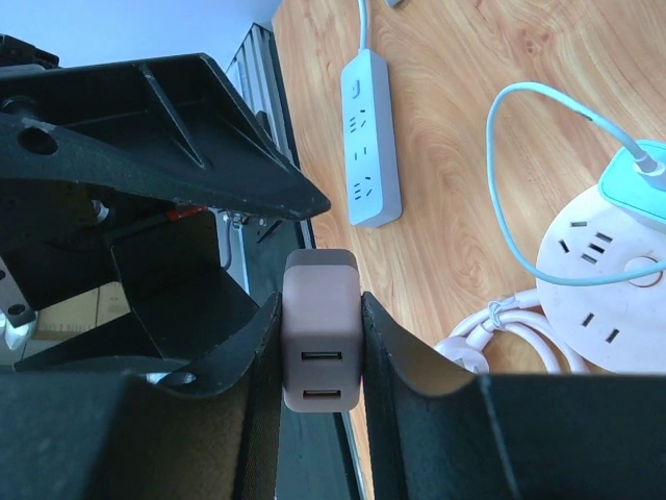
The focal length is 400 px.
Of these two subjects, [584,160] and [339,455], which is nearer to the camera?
[584,160]

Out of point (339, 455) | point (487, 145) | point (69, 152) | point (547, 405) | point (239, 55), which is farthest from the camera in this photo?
point (239, 55)

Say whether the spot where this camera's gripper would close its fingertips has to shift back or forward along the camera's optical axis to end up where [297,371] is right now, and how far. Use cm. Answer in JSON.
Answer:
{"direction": "back", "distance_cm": 2.3}

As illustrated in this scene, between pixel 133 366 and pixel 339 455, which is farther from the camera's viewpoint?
pixel 339 455

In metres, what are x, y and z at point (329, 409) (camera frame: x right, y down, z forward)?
(0.000, 0.055, 0.136)

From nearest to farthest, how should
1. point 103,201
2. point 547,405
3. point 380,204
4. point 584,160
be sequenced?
point 547,405 → point 103,201 → point 584,160 → point 380,204

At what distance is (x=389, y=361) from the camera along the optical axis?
8.2cm

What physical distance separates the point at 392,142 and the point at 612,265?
0.708 ft

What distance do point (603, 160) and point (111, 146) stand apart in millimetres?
253

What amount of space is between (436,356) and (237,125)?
9.9 centimetres

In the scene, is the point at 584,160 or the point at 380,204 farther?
the point at 380,204

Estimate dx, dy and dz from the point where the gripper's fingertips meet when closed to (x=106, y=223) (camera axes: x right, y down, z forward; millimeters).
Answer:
(-97, -31, 27)

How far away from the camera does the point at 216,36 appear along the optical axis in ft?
2.313

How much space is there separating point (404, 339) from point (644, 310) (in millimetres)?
154

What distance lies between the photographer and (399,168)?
36.6cm

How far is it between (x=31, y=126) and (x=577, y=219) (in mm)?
238

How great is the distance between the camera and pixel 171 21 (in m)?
0.666

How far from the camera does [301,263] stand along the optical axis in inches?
5.60

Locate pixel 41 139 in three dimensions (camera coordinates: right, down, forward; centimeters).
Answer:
(-8.0, -3.0, 11.1)

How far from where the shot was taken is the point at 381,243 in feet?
1.209

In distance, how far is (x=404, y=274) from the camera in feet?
1.118

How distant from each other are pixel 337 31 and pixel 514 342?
1.342ft

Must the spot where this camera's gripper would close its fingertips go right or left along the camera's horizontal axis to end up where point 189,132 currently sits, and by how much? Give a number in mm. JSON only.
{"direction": "left", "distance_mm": 45}

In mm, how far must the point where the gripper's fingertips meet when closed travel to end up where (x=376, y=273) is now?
223

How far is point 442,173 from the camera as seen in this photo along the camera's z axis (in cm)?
32.6

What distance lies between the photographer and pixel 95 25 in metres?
0.647

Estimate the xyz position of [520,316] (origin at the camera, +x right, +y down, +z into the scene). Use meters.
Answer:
(0.116, 0.041, 0.242)
